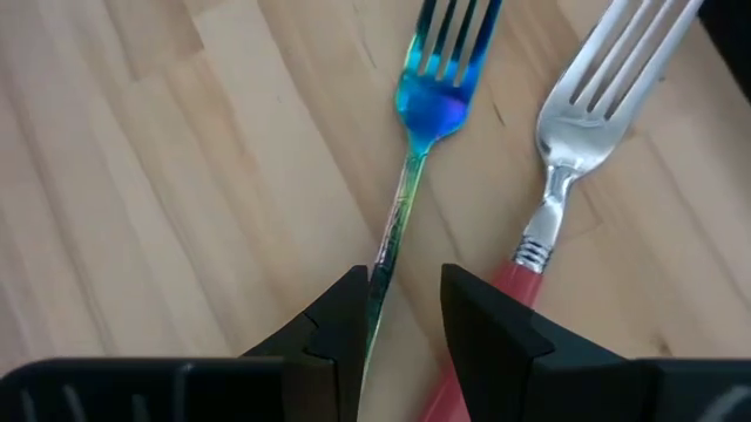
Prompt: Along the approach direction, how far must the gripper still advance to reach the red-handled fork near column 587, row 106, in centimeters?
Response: around 3 centimeters

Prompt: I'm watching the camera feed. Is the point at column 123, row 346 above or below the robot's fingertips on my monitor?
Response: below

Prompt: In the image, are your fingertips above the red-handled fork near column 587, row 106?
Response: no

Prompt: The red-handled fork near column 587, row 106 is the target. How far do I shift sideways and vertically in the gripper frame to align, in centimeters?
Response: 6 centimeters to the right, 5 centimeters up

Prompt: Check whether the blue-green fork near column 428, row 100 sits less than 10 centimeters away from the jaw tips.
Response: yes

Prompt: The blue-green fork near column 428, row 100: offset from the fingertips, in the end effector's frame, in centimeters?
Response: 1 centimeter to the right, 5 centimeters up, 3 centimeters forward

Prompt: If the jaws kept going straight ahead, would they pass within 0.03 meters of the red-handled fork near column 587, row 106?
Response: no

